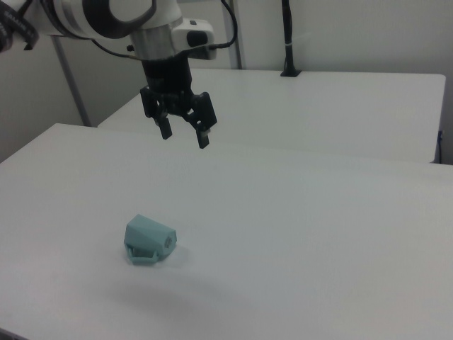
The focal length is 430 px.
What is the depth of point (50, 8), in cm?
58.6
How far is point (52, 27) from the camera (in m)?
0.615
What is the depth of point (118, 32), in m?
0.576
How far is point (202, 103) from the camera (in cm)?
69.9
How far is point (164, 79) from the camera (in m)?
0.687
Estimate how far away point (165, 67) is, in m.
0.676
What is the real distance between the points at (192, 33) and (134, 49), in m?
0.095
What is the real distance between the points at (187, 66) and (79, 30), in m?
0.184
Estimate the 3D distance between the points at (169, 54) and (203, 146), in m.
0.174
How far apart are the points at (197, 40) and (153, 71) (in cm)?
8.5
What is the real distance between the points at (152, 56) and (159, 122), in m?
0.158
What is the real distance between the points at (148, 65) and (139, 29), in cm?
6.0
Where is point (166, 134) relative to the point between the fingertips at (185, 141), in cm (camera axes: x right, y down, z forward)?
-3.8, -1.5, 1.8
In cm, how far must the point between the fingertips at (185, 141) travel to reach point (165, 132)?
4.5
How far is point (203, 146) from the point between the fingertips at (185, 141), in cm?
4.9
